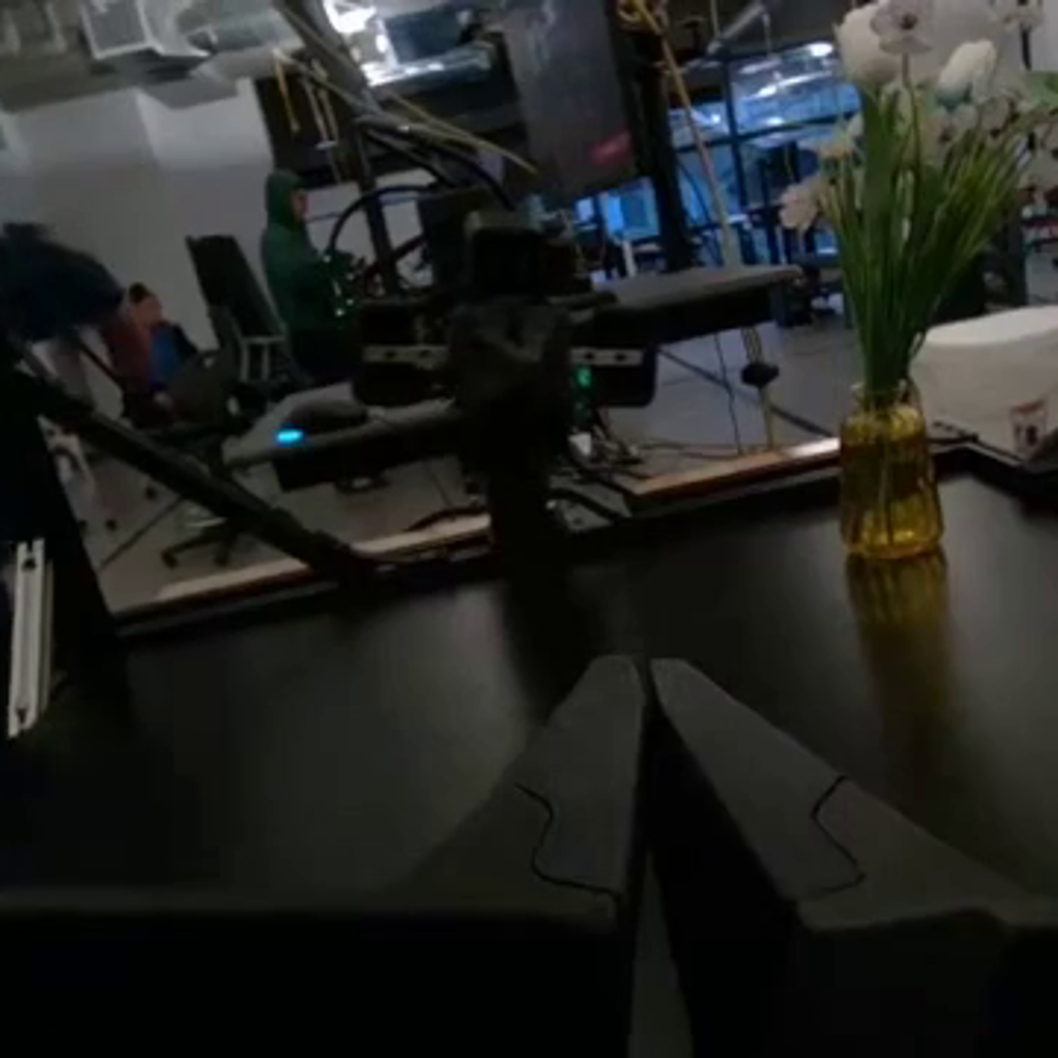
Side to side, the width of the yellow vase is about 0.06 metres.
The white bucket appears at a camera distance of 2.62 metres.
End to end, the yellow vase spans about 0.11 metres.
The estimated distance from the white bucket @ (997, 362) to the yellow vase @ (891, 501) is 2.28 metres.
Seen from the camera, the yellow vase lies at a depth of 0.63 metres.
